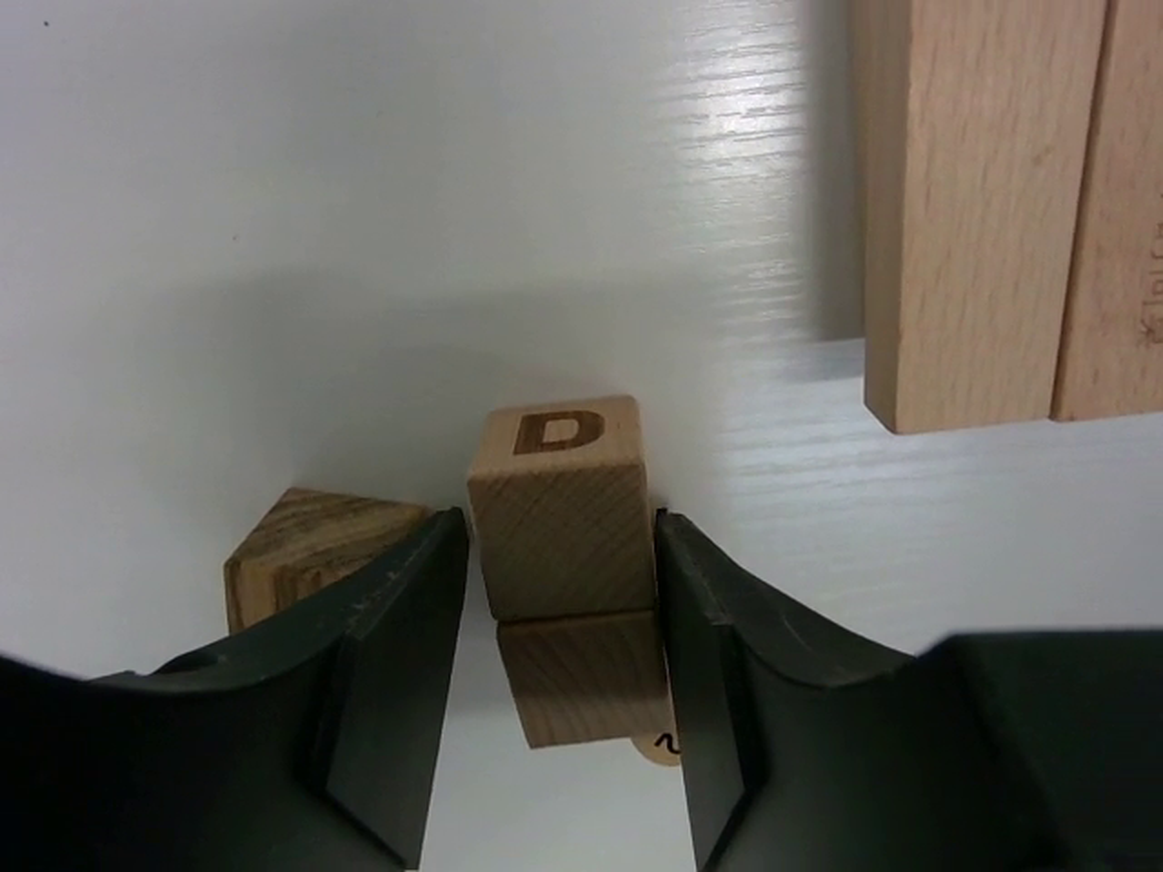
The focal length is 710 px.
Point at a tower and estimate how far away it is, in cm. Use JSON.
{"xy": [991, 202], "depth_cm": 9.8}
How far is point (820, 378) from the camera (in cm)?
13.8
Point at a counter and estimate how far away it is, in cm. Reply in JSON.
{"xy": [275, 182], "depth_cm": 12.6}
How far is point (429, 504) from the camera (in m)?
0.15
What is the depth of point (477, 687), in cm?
17.0
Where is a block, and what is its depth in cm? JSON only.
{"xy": [555, 476], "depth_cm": 11.5}
